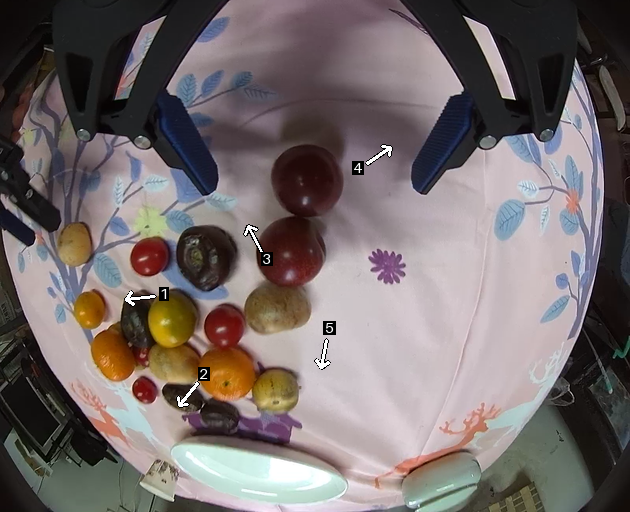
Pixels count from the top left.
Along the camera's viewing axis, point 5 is 185 mm out.
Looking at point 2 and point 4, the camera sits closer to point 4.
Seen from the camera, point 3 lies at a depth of 152 mm.
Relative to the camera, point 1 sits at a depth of 153 mm.
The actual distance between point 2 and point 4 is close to 289 mm.
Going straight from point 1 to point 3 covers 125 mm.
